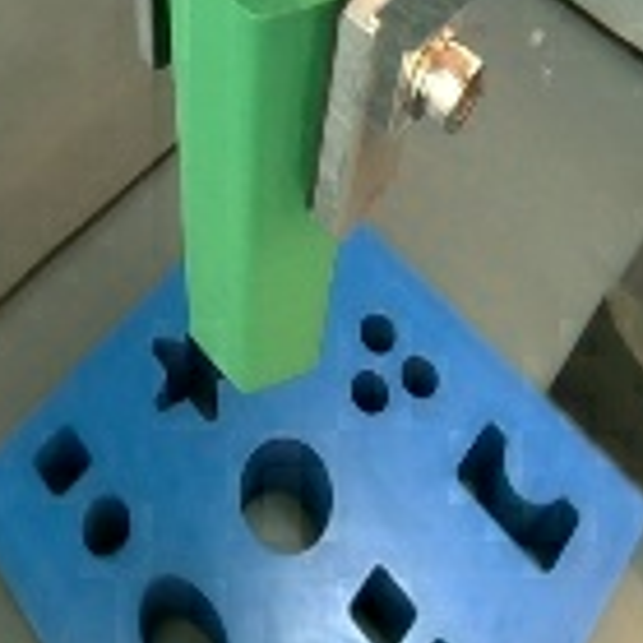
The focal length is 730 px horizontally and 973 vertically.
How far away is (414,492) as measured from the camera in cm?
35.2

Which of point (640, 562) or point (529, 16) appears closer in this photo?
point (640, 562)

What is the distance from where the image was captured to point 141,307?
375 mm

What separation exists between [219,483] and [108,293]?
14.1 cm

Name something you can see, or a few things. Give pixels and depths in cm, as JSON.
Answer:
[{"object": "blue block", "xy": [117, 580], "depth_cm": 31.6}]

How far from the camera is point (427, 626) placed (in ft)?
1.07

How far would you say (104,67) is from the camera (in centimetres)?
44.0

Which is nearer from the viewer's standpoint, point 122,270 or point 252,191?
point 252,191

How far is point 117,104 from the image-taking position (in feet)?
1.48

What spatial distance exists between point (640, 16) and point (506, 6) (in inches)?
3.98

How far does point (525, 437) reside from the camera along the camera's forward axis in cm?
37.1

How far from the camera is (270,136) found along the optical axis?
13.2 cm

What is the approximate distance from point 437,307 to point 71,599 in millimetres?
212

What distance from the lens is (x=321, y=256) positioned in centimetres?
16.9

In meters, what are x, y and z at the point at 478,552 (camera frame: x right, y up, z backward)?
(0.069, -0.077, -0.344)

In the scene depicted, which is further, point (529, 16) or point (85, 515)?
point (529, 16)

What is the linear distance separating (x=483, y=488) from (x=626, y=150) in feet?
0.80

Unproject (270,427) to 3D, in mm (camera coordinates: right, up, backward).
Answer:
(-25, -38, -355)
